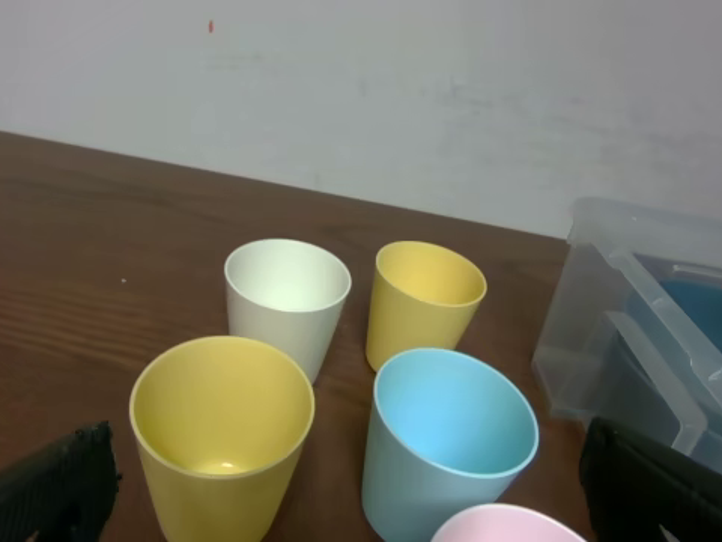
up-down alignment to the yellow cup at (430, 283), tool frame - Down by 4 in
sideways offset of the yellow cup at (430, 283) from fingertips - Right by 3 in
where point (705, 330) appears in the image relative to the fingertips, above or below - Above
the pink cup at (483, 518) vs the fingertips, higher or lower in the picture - Lower
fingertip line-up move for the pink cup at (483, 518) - Right by 2 in / down by 4 in
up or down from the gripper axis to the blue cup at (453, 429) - Down
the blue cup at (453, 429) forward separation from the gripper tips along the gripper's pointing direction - 5 in
